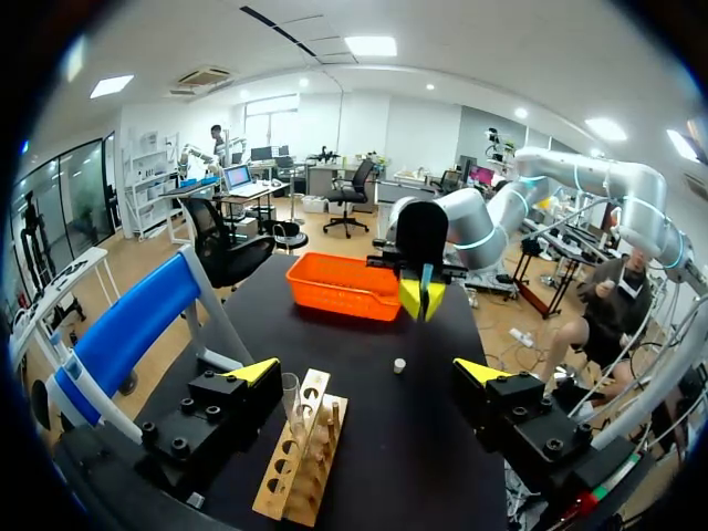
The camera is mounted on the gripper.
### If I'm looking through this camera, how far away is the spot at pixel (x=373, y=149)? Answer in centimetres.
453

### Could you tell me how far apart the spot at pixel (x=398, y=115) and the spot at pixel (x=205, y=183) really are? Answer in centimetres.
396

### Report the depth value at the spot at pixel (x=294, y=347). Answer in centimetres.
48

